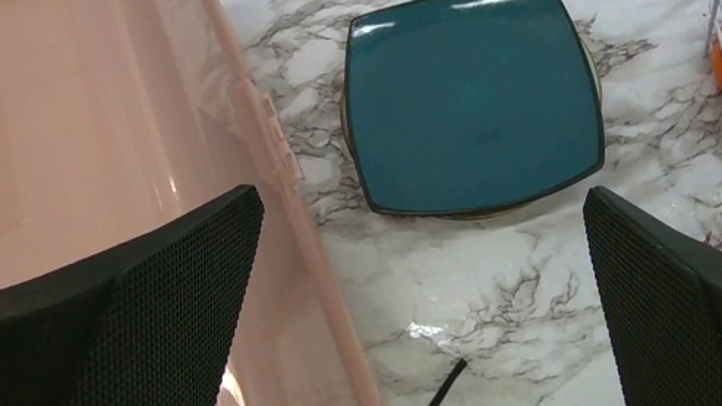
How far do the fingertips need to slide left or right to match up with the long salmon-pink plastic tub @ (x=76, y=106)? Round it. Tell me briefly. For the long salmon-pink plastic tub @ (x=76, y=106): 0.16 m left.
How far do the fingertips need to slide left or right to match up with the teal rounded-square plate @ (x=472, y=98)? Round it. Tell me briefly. For the teal rounded-square plate @ (x=472, y=98): 0.03 m right.
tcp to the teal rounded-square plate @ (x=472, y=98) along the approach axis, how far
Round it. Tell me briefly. Looks like 0.22 m.
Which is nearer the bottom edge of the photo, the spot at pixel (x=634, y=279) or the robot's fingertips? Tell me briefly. The spot at pixel (x=634, y=279) is nearer the bottom of the photo than the robot's fingertips.
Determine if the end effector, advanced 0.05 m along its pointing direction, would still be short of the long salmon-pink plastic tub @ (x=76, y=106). Yes
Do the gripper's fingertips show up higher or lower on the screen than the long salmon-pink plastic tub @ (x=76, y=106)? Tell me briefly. The gripper's fingertips are lower in the frame.
